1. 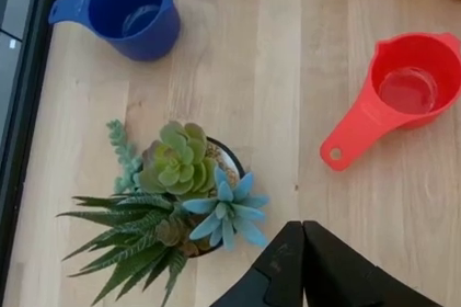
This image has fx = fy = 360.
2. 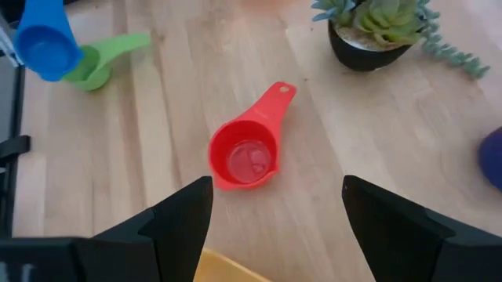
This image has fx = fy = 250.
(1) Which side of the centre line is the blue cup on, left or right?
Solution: left
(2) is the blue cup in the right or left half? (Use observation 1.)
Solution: left
